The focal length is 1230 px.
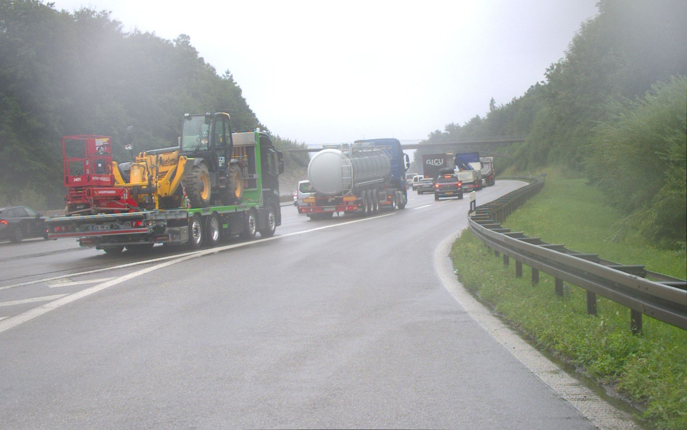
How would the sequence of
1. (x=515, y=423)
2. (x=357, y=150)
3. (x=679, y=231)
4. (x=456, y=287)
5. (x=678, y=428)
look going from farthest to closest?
(x=357, y=150), (x=679, y=231), (x=456, y=287), (x=515, y=423), (x=678, y=428)

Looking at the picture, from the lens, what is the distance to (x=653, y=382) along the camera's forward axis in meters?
8.52

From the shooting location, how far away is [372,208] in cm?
5256

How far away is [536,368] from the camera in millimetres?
10572

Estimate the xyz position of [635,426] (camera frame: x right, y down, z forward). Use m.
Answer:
(1.90, 1.38, 7.94)

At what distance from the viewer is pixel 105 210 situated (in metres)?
28.9

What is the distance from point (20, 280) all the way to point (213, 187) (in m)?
10.9

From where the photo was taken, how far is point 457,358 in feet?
36.7

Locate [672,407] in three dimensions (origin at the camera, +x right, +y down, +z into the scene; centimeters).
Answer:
(212, 125, 786)

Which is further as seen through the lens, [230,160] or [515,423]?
[230,160]

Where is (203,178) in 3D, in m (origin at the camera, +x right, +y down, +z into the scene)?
(-3.55, -0.81, 31.52)

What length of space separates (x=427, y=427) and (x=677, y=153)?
939 inches

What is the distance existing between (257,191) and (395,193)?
2225 cm

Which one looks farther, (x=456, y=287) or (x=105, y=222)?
(x=105, y=222)

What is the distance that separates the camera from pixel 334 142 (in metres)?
53.2

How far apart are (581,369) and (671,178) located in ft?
68.8

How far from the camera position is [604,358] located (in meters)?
10.1

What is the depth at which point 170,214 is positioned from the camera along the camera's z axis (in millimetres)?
28861

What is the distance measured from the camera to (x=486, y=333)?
12.9 meters

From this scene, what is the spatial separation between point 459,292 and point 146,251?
14436 millimetres

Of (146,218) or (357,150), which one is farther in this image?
(357,150)

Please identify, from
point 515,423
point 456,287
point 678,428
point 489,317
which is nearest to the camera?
point 678,428

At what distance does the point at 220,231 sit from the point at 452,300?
53.9ft
